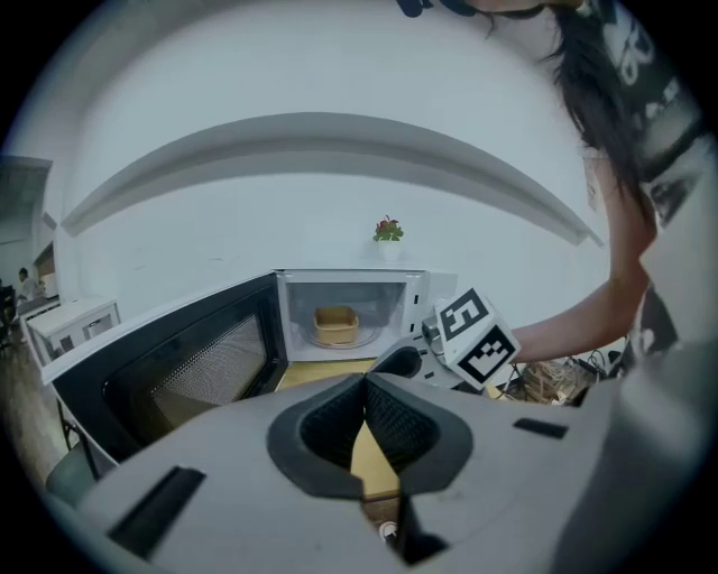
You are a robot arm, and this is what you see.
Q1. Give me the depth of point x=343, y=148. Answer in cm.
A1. Its depth is about 58 centimeters.

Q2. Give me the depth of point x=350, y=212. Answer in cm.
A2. Its depth is about 65 centimeters.

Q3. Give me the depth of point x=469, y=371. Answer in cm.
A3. Its depth is about 13 centimeters.

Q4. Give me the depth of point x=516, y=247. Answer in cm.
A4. Its depth is about 80 centimeters.

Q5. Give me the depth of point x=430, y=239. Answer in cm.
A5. Its depth is about 72 centimeters.

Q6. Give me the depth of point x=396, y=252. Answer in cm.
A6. Its depth is about 58 centimeters.

